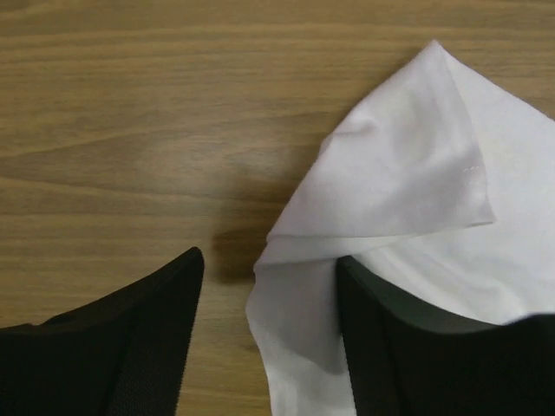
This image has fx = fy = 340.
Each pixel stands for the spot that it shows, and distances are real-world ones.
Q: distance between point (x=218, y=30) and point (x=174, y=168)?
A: about 6.3 cm
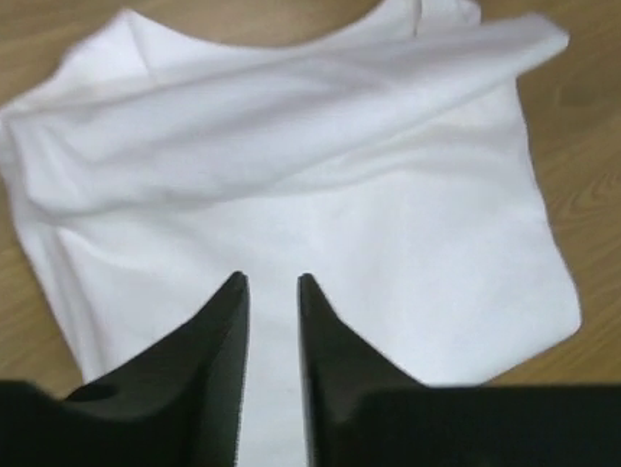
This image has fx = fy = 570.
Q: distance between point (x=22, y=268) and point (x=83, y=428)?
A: about 22.2 cm
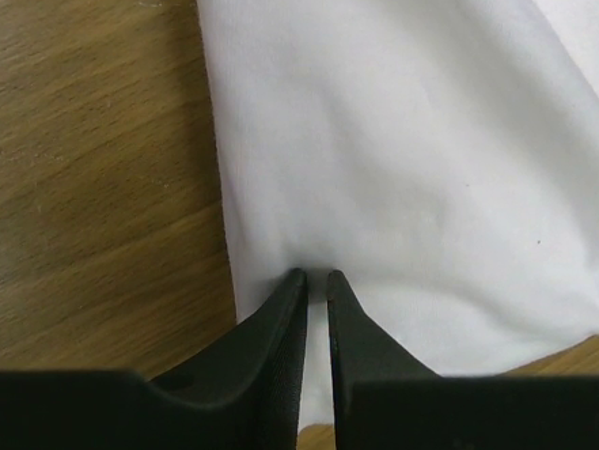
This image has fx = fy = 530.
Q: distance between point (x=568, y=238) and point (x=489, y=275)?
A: about 3.2 cm
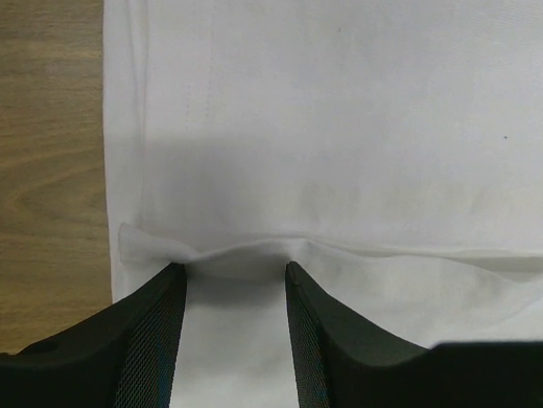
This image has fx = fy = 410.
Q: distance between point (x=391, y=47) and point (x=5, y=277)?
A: about 15.9 cm
